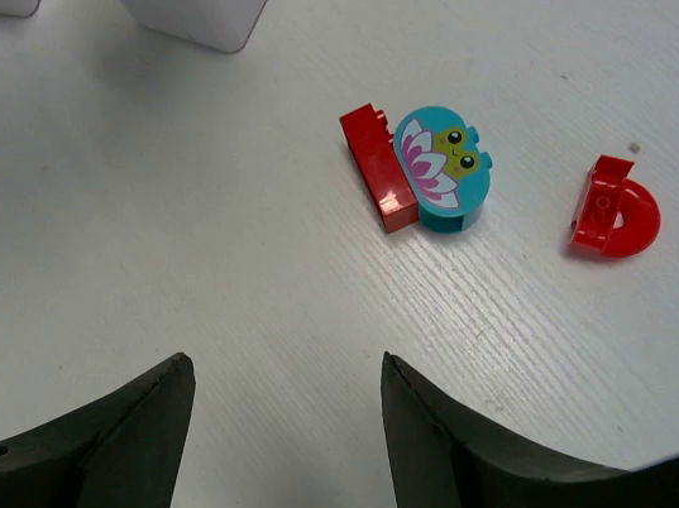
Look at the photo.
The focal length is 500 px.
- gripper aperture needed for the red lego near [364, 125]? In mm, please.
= 20
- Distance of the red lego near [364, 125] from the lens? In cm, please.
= 26.7
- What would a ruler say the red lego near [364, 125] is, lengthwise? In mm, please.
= 68
